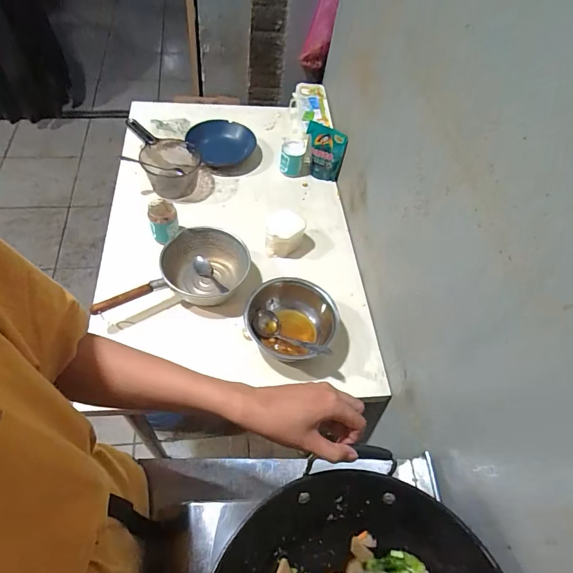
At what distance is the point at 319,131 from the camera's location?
3.462ft

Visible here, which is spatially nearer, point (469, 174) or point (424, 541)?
point (424, 541)

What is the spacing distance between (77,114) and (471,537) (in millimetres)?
2773

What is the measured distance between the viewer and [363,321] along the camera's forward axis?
86.0cm

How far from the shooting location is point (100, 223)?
6.177ft

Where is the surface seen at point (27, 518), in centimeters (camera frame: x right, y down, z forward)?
(-18.2, 16.4, 24.8)

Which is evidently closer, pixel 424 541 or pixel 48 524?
pixel 48 524

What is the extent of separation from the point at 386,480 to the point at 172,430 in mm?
1078

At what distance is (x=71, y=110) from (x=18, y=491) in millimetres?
2693

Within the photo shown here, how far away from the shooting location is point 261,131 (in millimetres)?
1246

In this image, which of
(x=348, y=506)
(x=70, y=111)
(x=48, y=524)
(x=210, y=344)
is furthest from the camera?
(x=70, y=111)

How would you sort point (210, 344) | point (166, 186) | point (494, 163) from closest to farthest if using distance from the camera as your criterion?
point (494, 163), point (210, 344), point (166, 186)

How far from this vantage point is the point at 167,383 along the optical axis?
1.237 feet

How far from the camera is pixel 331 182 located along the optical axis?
1.11 metres

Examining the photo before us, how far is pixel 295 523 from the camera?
0.41m

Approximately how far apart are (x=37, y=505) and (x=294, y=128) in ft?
3.83

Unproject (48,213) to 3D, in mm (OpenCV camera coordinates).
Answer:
(-1224, -368, 1931)

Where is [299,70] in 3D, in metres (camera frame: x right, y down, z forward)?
(0.060, -1.069, 1.994)

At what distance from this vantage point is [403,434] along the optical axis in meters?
0.69

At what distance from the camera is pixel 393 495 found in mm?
421

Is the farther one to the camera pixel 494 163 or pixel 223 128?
pixel 223 128

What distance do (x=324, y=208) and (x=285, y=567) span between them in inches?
33.74

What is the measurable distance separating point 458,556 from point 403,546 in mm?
57
